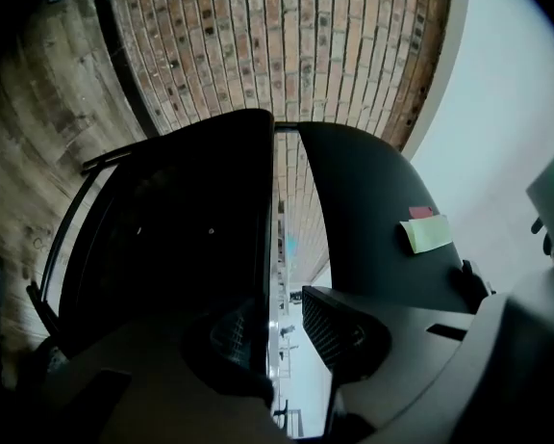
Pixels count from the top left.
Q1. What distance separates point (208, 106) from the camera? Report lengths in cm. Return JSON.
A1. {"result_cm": 49.2}

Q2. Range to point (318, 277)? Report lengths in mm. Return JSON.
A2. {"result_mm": 2879}

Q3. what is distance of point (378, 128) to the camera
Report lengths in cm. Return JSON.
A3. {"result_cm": 55.2}

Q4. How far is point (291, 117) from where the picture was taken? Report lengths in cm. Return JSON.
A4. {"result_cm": 55.2}

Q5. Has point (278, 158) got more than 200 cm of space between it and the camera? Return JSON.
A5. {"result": false}

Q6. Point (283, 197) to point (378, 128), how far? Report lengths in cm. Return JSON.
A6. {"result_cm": 71.7}

